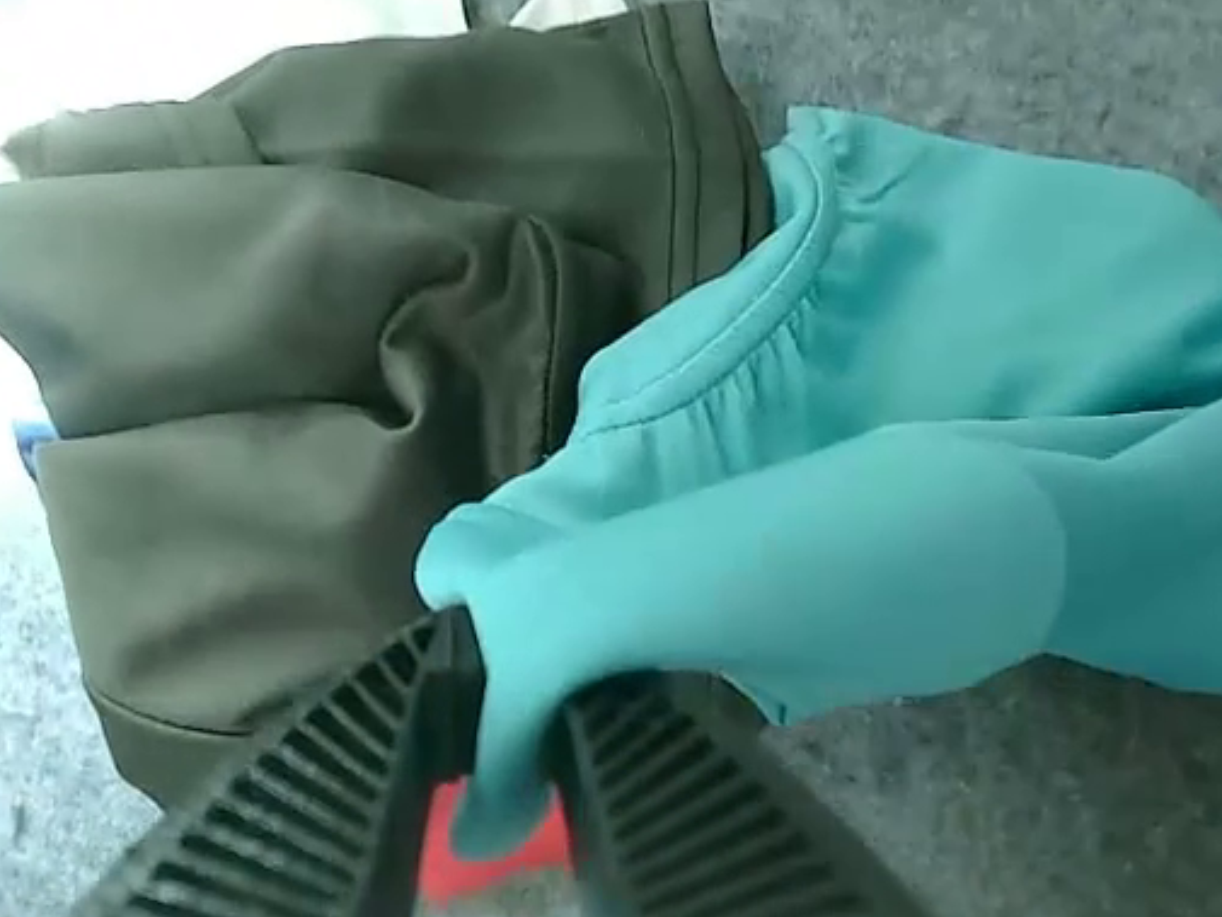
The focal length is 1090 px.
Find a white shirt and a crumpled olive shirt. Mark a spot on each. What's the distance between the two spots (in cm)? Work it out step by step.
White shirt: at (277, 8), depth ≈ 33.6 cm
Crumpled olive shirt: at (301, 359), depth ≈ 24.4 cm
Offset in the image plane ≈ 11.9 cm
Depth offset = 33.6 − 24.4 = 9.2 cm
Distance = √(offset in the image plane² + depth offset²) = √(11.9² + 9.2²) = 15.0 cm
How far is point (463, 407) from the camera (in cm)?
24.9
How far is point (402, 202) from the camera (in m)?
0.240
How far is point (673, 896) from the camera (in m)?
0.087
